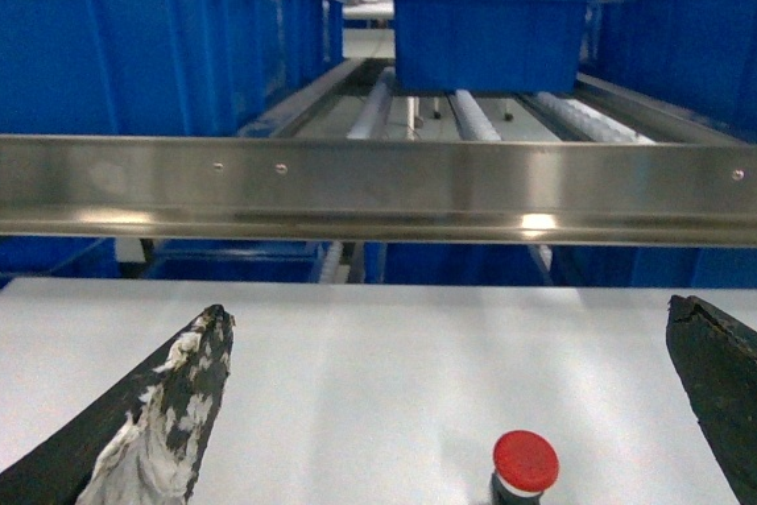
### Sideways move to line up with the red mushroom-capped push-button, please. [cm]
6.0 cm to the right.

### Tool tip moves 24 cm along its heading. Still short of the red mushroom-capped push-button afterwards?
No.

